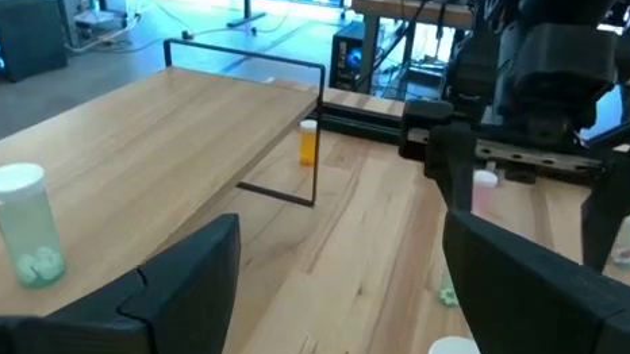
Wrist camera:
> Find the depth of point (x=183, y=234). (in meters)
Roughly 0.281 m.
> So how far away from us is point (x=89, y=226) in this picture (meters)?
Roughly 0.270 m.
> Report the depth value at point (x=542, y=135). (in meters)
Roughly 0.294 m.
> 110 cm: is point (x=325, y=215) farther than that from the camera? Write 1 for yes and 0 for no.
0
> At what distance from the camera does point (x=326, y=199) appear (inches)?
Roughly 22.6 in.
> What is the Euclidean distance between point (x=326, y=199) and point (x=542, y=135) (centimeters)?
Roughly 31.7 cm.
